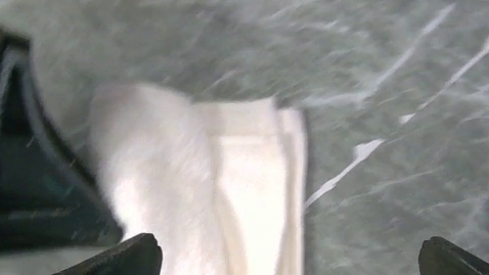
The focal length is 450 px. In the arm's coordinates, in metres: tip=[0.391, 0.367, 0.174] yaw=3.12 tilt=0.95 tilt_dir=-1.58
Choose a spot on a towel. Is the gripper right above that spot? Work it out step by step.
Towel: at (199, 164)
Spot straight below the gripper: (303, 235)
Gap right in the image: about -0.066 m
Gap up in the image: about 0.047 m
Image right, in the arm's axes = (cos(yaw), sin(yaw)) = (cos(3.12), sin(3.12)) = (-1.000, 0.022)
Image up, in the arm's axes = (-sin(yaw), cos(yaw)) = (-0.022, -1.000)
Move = gap right * image right + gap up * image up = -0.066 * (-1.000, 0.022) + 0.047 * (-0.022, -1.000) = (0.065, -0.048) m
Target = tip + move = (0.391, 0.367) + (0.065, -0.048) = (0.456, 0.319) m
Length of the move = sqrt(0.065^2 + (-0.048)^2) = 0.081 m
Lined up (within 0.02 m)? 0.081 >= 0.02, so no
